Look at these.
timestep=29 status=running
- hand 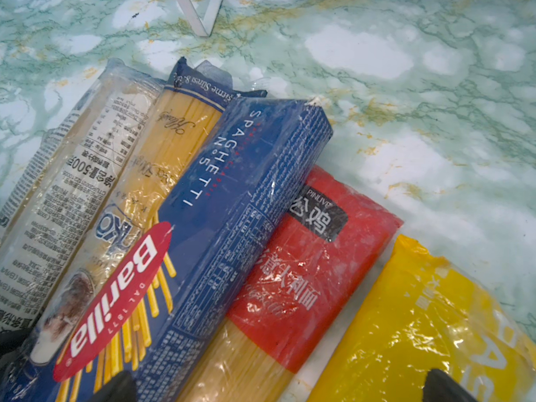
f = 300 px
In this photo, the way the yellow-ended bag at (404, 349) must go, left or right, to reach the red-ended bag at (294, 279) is left.
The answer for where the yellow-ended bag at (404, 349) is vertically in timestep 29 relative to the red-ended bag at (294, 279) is down.
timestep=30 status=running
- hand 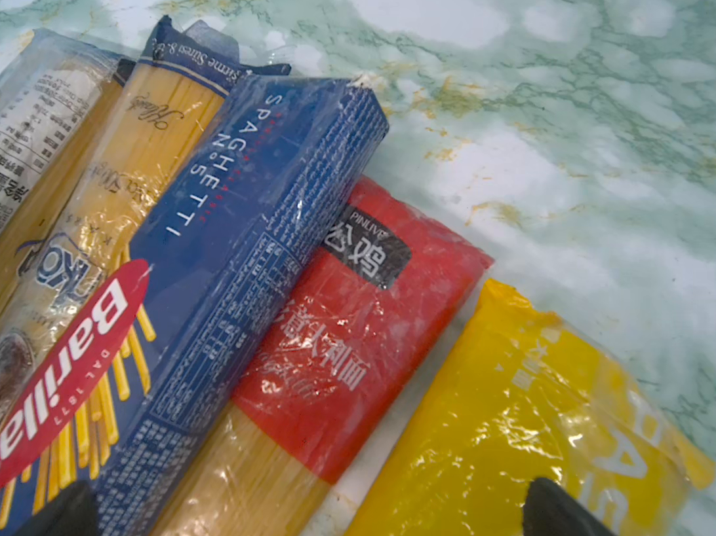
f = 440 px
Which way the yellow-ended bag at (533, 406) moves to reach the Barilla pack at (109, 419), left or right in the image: left.
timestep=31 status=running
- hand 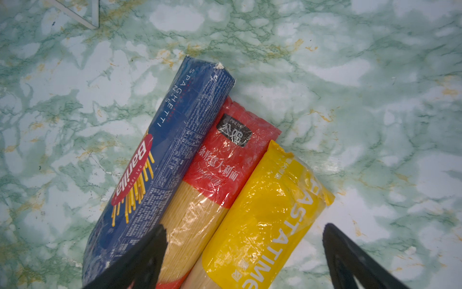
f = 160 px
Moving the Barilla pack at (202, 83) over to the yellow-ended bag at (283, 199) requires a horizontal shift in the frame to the right.
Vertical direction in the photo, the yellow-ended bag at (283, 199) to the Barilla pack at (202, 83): up.
